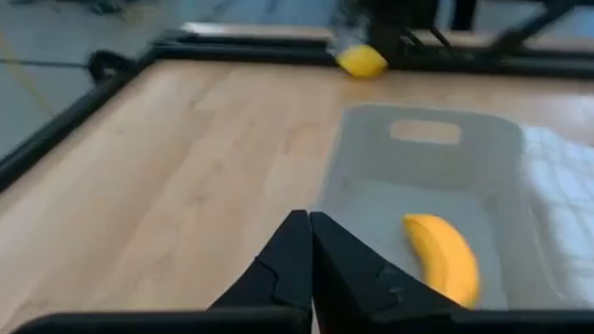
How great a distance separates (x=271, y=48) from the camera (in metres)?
0.632

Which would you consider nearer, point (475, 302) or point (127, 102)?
point (475, 302)

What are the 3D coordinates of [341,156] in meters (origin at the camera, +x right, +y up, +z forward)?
(0.037, 0.009, 0.340)

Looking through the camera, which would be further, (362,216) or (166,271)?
(362,216)

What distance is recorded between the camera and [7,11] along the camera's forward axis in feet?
12.644

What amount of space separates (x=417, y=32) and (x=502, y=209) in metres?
0.425

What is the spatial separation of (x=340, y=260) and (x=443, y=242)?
0.752ft

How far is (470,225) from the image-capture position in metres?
0.338

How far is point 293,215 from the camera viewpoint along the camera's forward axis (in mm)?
104

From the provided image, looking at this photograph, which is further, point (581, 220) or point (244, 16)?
point (244, 16)

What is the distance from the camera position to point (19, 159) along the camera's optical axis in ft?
1.340

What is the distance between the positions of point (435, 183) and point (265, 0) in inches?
142.18

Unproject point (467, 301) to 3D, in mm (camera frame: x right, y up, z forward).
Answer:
(106, -83, 252)

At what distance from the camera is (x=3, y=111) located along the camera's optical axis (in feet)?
7.449

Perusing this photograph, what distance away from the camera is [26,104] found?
232.0cm

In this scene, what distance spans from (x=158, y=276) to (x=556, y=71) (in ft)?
1.874

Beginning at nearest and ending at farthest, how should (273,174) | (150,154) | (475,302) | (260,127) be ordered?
(475,302)
(273,174)
(150,154)
(260,127)

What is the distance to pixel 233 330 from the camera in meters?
0.035

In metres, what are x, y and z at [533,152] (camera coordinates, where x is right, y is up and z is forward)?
(0.217, 0.013, 0.376)

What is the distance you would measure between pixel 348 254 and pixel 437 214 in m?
0.292

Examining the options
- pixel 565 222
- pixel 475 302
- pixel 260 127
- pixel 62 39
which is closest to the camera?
pixel 475 302

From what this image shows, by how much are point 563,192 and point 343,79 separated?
1.057 ft

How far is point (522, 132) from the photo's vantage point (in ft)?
1.019
